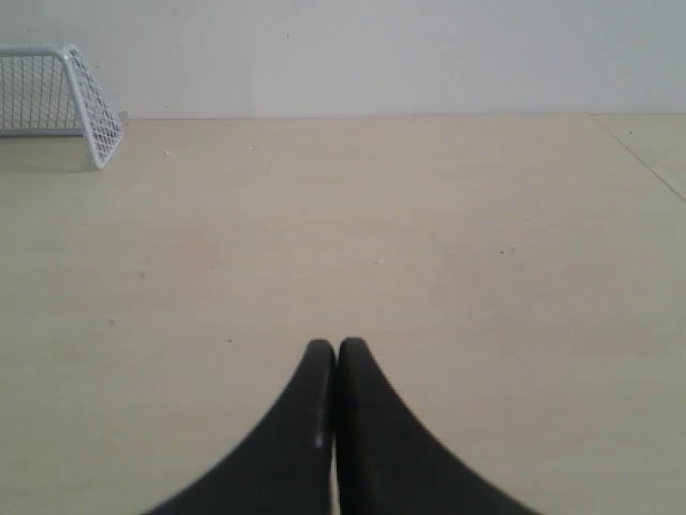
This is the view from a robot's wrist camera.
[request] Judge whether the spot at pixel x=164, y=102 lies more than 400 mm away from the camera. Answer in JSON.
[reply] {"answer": true}
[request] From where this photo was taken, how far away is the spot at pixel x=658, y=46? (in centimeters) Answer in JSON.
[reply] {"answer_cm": 64.4}
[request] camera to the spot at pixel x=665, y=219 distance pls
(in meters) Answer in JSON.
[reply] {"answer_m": 0.488}
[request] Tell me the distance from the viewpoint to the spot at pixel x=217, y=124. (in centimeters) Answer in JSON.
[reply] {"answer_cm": 65.2}
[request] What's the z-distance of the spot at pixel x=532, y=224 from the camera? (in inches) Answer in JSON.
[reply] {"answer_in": 18.8}
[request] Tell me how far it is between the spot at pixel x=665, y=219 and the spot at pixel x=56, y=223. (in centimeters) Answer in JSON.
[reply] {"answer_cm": 54.8}
